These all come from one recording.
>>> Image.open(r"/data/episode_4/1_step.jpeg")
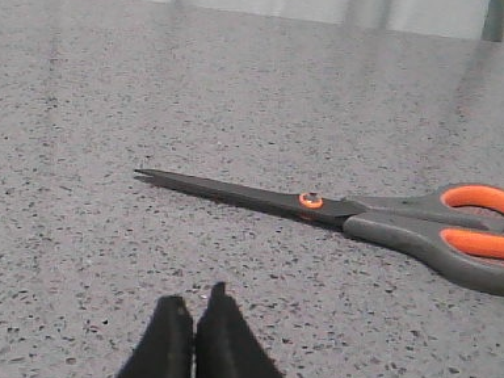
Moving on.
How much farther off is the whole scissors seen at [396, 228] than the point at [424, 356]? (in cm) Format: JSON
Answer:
{"result_cm": 5.1}
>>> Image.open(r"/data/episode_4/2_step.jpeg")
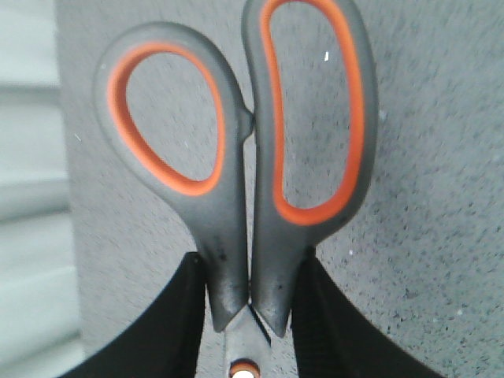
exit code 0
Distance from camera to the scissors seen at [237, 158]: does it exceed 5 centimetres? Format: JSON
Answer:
{"result": true}
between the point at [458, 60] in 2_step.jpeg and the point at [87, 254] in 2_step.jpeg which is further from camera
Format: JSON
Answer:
{"result": "point at [87, 254] in 2_step.jpeg"}
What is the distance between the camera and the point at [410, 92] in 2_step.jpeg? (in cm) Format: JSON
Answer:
{"result_cm": 27.7}
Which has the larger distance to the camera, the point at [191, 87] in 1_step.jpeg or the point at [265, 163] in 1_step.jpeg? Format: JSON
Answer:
{"result": "point at [191, 87] in 1_step.jpeg"}
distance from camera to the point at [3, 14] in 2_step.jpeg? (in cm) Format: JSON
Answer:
{"result_cm": 42.1}
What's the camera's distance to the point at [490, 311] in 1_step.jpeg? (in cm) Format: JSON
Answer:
{"result_cm": 26.1}
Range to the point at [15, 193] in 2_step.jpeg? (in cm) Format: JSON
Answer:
{"result_cm": 44.2}
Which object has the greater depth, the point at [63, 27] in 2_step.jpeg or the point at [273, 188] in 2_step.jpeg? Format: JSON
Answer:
{"result": "point at [63, 27] in 2_step.jpeg"}
